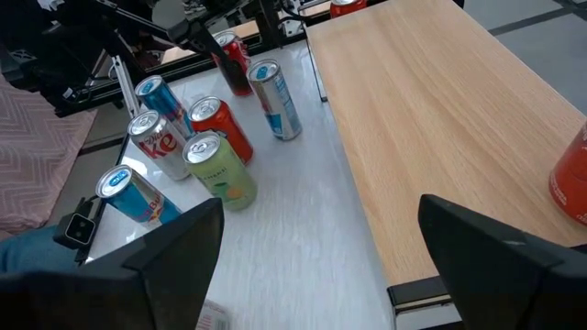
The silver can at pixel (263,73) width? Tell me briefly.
4.6 cm
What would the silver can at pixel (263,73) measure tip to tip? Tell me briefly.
Somewhere around 14.4 cm.
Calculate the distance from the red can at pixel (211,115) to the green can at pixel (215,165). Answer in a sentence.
That's roughly 8.8 cm.
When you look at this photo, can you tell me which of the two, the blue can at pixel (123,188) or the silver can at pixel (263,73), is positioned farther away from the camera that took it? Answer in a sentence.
I'd go with the silver can.
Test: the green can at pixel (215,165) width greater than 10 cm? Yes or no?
no
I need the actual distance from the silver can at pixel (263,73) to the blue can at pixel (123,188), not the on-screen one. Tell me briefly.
~24.5 cm
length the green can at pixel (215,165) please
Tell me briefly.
Roughly 13.1 cm.
